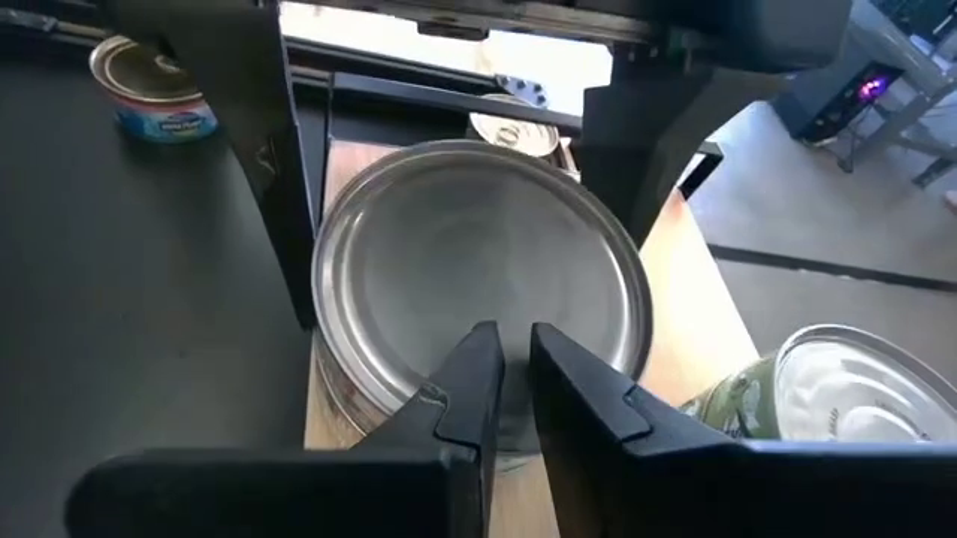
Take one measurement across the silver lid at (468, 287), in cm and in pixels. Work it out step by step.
Actual span ≈ 8.2 cm
Edge pixels: (319, 240), (648, 345)
Span in the image = √((648 - 319)² + (345 - 240)²) = 345 px
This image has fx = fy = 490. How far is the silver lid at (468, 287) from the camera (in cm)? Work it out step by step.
Depth = focal length · actual span / span in the image = 490 · 8.2 / 345 = 11.6 cm
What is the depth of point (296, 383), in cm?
28.5
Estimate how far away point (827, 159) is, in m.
2.455
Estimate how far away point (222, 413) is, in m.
0.264
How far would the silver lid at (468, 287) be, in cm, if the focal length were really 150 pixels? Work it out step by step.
Depth = focal length · actual span / span in the image = 150 · 8.2 / 345 = 3.6 cm
